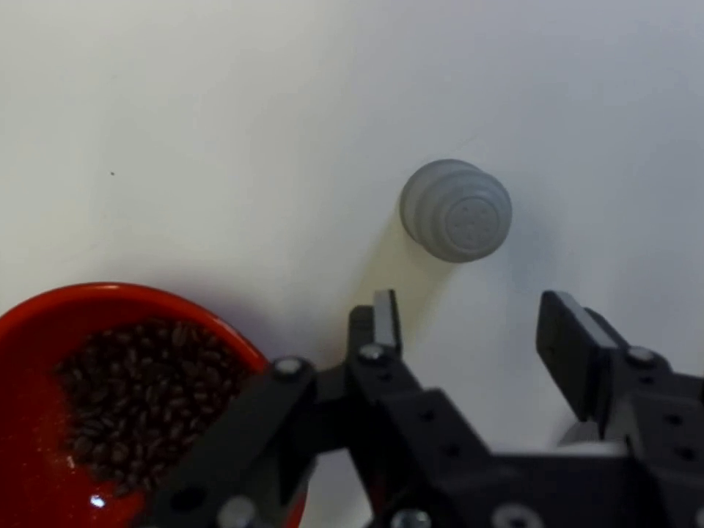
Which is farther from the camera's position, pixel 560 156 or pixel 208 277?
pixel 208 277

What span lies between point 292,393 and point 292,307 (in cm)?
17.2

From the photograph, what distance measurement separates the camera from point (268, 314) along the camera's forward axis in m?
0.282

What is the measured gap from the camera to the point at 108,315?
10.28 inches

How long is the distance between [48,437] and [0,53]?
19.5 centimetres

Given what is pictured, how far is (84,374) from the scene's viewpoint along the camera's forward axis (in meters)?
0.281

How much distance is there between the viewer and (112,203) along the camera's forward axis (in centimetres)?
27.8

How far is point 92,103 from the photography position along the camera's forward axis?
0.270m

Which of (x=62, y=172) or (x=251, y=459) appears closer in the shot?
(x=251, y=459)

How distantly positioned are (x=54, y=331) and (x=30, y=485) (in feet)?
0.285

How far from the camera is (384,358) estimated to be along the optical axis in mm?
124

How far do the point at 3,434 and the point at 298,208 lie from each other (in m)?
0.181

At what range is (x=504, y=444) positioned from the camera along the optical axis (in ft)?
0.939

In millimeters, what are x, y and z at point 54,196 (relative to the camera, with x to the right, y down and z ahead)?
(-152, -35, 280)

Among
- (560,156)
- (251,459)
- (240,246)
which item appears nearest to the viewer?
(251,459)

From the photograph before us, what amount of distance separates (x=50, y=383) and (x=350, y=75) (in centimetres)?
21.7

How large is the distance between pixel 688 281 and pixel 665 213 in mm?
37

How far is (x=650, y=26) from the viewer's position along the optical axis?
9.47 inches

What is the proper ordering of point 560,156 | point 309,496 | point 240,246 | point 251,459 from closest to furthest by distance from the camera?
point 251,459 → point 560,156 → point 240,246 → point 309,496

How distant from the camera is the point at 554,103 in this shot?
0.251 meters

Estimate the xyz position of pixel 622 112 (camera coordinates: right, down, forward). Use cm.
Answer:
(12.7, -7.1, 24.8)

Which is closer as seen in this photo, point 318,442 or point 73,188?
point 318,442

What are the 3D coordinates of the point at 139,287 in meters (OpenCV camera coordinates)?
(-0.087, 0.010, 0.224)
